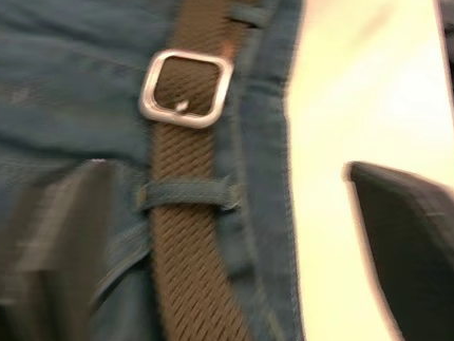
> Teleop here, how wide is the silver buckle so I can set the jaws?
4.2 centimeters
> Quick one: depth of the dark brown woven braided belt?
20.0 centimeters
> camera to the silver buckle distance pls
20.2 centimeters
